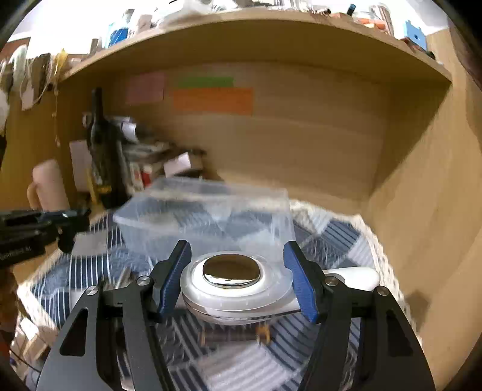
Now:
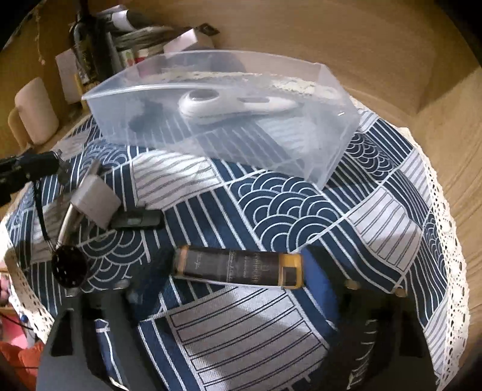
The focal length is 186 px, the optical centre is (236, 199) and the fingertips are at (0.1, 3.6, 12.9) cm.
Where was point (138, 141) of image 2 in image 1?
[156, 254]
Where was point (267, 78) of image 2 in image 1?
[244, 202]
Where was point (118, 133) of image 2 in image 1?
[137, 244]
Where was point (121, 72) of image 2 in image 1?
[136, 197]
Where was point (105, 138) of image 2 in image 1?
[127, 245]
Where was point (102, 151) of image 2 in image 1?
[127, 257]
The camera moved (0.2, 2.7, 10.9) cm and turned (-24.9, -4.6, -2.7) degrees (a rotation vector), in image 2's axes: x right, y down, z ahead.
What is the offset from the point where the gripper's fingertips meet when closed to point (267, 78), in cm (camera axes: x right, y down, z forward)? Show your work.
Same point in image 1: (244, 202)
Lens distortion: too large to triangulate
Depth ≈ 23.5 cm
Right of the camera ≈ 4.5 cm
Down from the camera ≈ -18.2 cm
Offset = (right, down, depth) - fingertips = (4.5, -18.2, 23.5) - (0.1, 3.6, 12.9) = (4.4, -21.8, 10.6) cm
Between the fingers? no
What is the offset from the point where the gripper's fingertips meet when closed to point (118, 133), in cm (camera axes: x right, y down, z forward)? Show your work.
Same point in image 1: (137, 244)
Lens distortion: too large to triangulate
Depth ≈ 16.4 cm
Right of the camera ≈ -12.9 cm
Down from the camera ≈ -7.3 cm
Offset = (right, down, depth) - fingertips = (-12.9, -7.3, 16.4) - (0.1, 3.6, 12.9) = (-13.0, -10.9, 3.5) cm
Between the fingers? no
